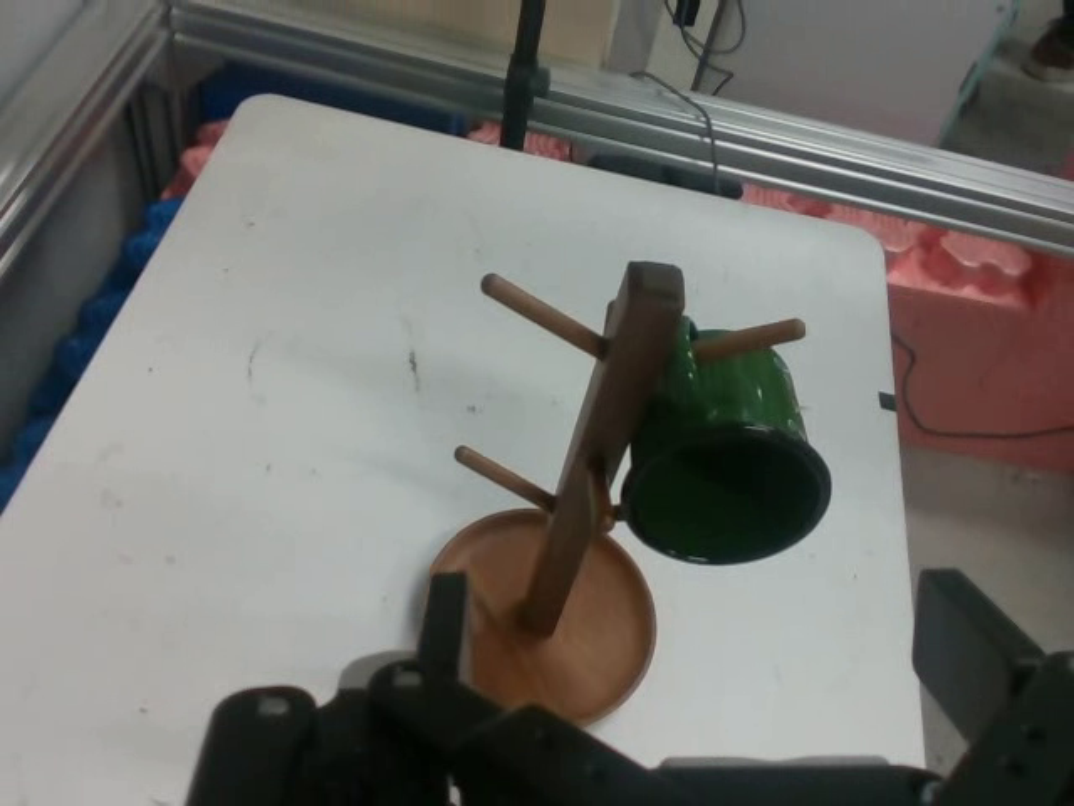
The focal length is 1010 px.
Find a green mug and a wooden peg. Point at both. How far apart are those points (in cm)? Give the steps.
Green mug: at (729, 486), depth ≈ 49.0 cm
Wooden peg: at (500, 289), depth ≈ 40.2 cm
Offset across the image ≈ 13.7 cm
Depth offset = 49.0 − 40.2 = 8.8 cm
Total distance = √(offset across the image² + depth offset²) = √(13.7² + 8.8²) = 16.3 cm
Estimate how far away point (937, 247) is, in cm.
131.5
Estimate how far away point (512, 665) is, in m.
0.623
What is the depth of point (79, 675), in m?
0.584
